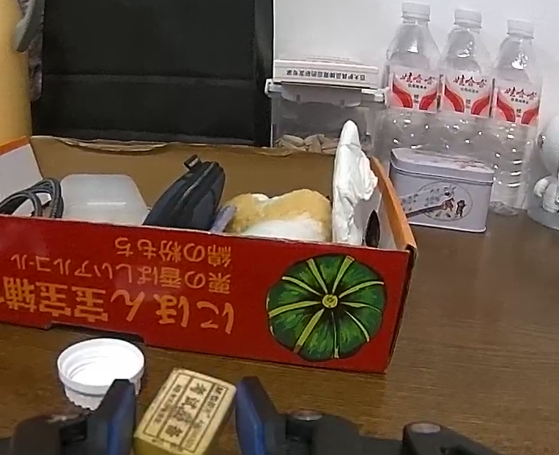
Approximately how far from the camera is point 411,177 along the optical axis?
0.526 meters

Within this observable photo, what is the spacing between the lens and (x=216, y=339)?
0.920 feet

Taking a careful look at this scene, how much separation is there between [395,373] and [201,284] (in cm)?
11.6

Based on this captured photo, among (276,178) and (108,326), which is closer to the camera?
(108,326)

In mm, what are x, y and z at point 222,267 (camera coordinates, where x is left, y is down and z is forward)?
(28, 19, 265)

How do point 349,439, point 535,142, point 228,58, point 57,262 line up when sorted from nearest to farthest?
point 349,439, point 57,262, point 228,58, point 535,142

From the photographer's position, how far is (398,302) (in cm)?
26.4

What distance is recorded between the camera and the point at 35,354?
268 millimetres

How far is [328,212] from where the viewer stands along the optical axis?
0.343 m

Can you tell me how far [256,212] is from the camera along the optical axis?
34.7 cm

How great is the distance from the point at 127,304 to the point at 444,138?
441mm

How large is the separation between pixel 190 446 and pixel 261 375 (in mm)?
149

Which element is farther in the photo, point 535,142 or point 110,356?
point 535,142

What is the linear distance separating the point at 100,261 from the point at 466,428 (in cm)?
20.2

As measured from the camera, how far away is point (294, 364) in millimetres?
283

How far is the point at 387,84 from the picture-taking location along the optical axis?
1.931 ft

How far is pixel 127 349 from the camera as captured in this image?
0.829 ft

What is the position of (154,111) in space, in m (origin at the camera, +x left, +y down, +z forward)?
(0.133, -0.126, 0.570)

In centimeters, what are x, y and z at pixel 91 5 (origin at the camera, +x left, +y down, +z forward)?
(20.1, -25.3, 54.9)

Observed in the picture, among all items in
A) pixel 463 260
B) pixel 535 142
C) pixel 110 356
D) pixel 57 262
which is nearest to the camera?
pixel 110 356

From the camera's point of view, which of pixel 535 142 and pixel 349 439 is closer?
pixel 349 439

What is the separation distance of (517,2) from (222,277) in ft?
1.778

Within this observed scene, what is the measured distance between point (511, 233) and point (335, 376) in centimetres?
35.9
